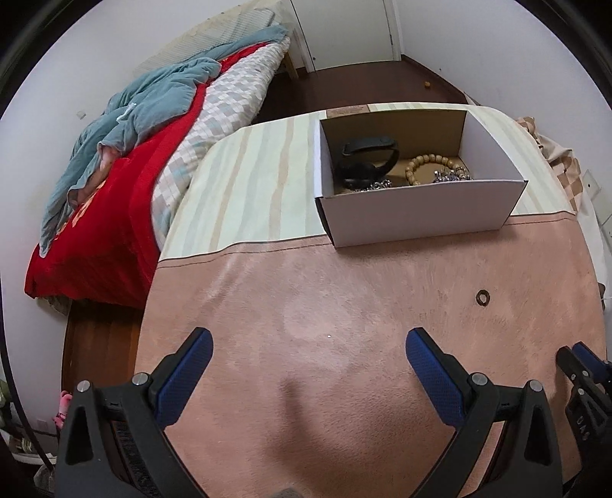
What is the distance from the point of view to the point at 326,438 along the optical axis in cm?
14.3

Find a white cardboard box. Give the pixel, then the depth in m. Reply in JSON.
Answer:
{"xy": [420, 215], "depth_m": 0.172}

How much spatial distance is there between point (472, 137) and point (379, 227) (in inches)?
6.51

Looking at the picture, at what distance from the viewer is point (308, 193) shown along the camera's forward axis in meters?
0.264

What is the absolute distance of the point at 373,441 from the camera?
13.3 cm

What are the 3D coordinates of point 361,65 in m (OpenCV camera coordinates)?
(0.498, -1.820, 1.590)

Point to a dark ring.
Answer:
(482, 296)

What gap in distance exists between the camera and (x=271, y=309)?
0.208 meters

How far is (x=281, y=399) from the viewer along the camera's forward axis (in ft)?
0.547

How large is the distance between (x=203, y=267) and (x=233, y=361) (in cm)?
11.5

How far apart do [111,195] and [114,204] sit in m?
0.047

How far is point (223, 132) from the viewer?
0.443 m

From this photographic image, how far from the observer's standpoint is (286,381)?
0.569ft

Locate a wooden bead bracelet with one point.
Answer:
(425,168)

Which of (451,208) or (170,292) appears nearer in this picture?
(451,208)

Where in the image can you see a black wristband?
(367, 156)

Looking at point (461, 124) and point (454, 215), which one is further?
point (461, 124)

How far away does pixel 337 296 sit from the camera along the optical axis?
19.8 cm

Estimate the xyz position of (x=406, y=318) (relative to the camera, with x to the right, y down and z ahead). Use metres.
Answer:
(0.079, 0.047, 0.173)

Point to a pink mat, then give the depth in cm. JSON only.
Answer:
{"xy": [344, 306], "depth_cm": 19.3}

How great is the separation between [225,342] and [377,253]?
0.537ft

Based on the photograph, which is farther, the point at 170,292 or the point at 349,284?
the point at 170,292
